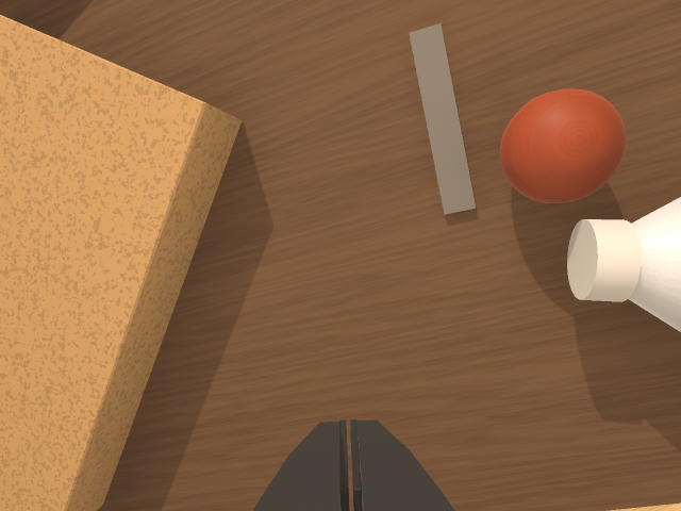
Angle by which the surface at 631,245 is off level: 27°
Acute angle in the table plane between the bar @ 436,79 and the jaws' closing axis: 80°
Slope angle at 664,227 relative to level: 59°
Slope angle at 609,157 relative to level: 38°
